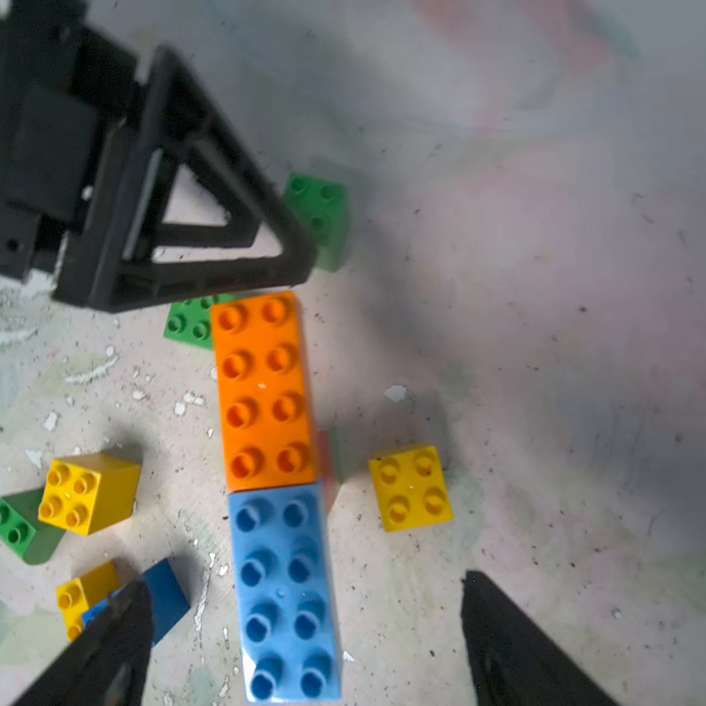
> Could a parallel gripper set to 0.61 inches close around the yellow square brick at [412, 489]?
No.
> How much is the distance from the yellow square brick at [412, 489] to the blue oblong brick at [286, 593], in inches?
3.2 inches.
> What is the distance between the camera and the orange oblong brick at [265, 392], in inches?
5.5 inches.
